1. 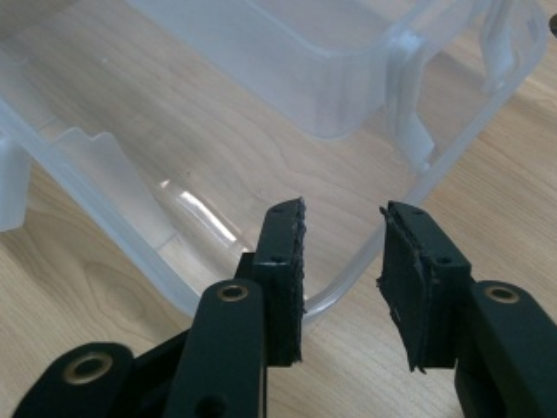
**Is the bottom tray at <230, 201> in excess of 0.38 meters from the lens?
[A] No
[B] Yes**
A

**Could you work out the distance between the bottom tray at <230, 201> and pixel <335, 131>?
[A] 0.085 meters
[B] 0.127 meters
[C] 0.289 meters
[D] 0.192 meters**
A

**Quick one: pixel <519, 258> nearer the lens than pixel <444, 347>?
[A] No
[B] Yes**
A

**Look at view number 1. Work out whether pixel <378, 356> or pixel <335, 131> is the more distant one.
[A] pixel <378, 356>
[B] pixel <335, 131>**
B

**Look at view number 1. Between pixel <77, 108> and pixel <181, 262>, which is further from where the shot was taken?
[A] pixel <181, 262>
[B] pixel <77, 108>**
B

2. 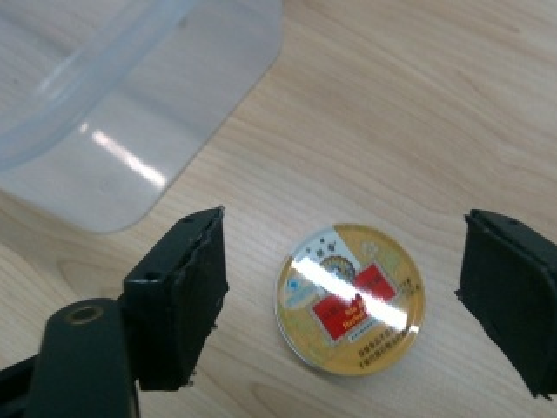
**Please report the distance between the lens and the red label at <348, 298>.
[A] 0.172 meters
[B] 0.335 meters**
A

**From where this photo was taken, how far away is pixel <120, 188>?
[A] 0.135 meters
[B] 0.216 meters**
B

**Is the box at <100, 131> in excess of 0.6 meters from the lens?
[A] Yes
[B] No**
B

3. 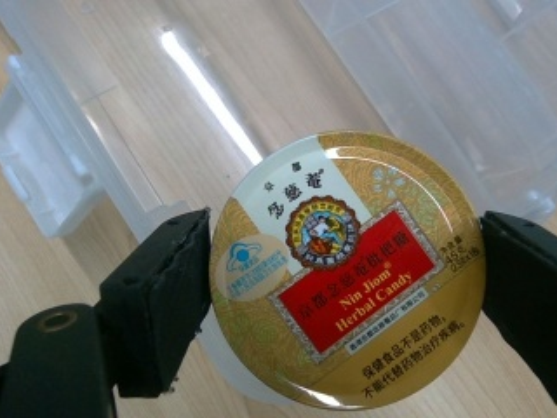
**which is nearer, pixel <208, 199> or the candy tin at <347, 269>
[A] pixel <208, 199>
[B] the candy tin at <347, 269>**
B

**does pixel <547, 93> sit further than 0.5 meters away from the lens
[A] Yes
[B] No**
B

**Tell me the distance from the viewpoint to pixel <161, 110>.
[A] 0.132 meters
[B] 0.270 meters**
B

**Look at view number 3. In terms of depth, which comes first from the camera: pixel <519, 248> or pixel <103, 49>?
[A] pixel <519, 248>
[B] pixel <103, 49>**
A

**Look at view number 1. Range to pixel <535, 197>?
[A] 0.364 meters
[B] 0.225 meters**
B

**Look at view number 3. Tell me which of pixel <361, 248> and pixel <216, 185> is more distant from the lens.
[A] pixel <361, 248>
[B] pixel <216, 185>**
B

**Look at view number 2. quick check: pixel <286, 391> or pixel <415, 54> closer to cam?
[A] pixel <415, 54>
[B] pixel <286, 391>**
B

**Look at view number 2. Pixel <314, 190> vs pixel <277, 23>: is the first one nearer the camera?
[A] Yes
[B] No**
A

